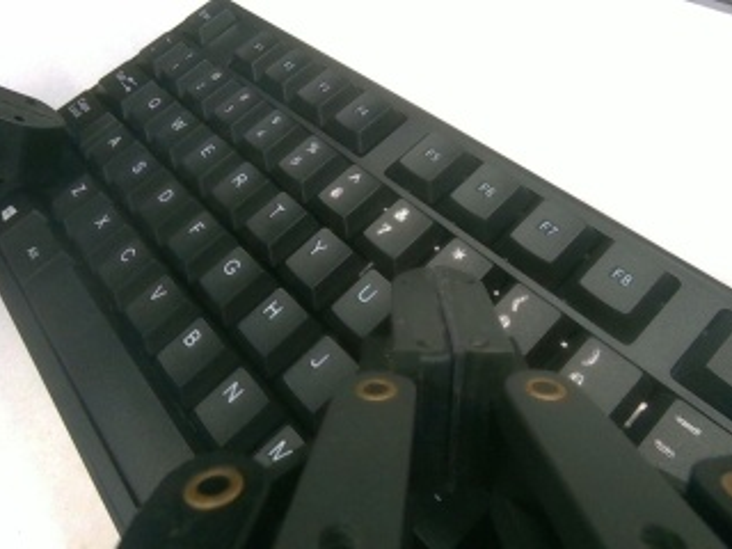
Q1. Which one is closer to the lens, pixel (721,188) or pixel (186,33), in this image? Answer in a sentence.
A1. Of pixel (721,188) and pixel (186,33), the shallower in depth is pixel (721,188).

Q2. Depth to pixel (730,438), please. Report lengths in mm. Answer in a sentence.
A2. The z-distance from the camera to pixel (730,438) is 85 millimetres.

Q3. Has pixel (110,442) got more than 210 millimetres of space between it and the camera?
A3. no

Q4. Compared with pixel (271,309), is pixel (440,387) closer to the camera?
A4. yes

